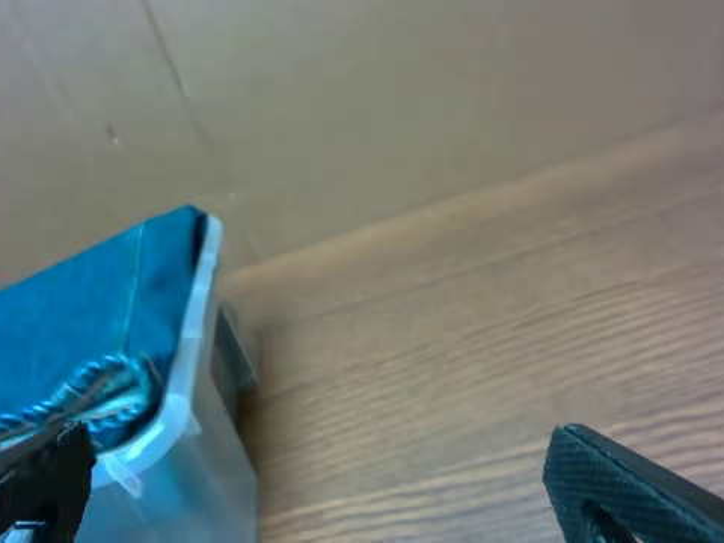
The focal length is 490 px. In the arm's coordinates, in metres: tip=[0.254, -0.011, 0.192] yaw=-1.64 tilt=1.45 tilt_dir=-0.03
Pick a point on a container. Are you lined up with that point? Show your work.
Container: at (189, 347)
Going straight down, the gripper lands: below the image
Gap right in the image ≈ -0.106 m
Gap up in the image ≈ 0.151 m
Image right, in the arm's axes = (cos(yaw), sin(yaw)) = (cos(-1.64), sin(-1.64)) = (-0.069, -0.998)
Image up, in the arm's axes = (-sin(yaw), cos(yaw)) = (0.998, -0.069)
Move = gap right × image right + gap up × image up = -0.106 × (-0.069, -0.998) + 0.151 × (0.998, -0.069) = (0.158, 0.095) m
Goal = tip + move = (0.254, -0.011) + (0.158, 0.095) = (0.412, 0.084) m
Length of the move = √(0.158² + 0.095²) = 0.184 m
Lined up (within 0.02 m)? 0.184 ≥ 0.02, so no
